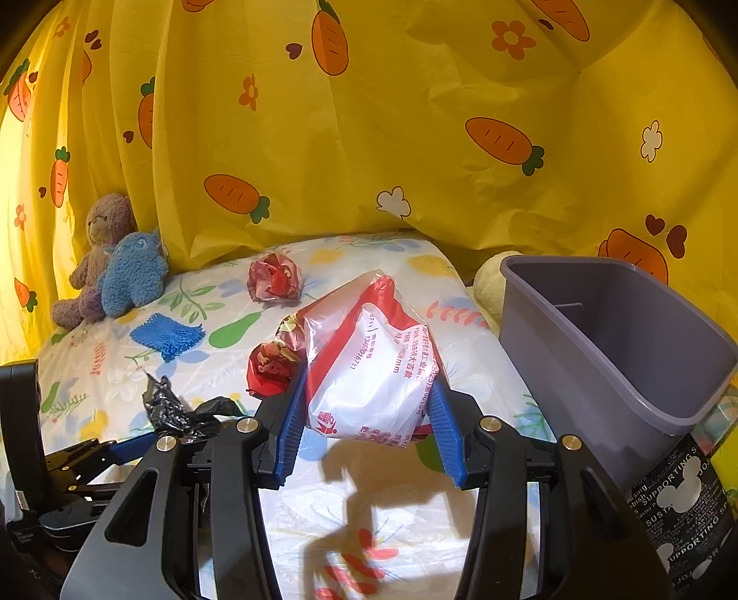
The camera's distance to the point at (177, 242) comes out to 49.1 centimetres.
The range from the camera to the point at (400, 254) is 44.6 centimetres.
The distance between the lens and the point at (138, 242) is 49.1 centimetres.
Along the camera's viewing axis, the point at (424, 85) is 41.1 centimetres out.
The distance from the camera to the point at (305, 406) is 10.0 centimetres.
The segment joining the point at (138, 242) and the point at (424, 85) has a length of 69.4 centimetres.
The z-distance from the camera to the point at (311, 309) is 12.5 centimetres.
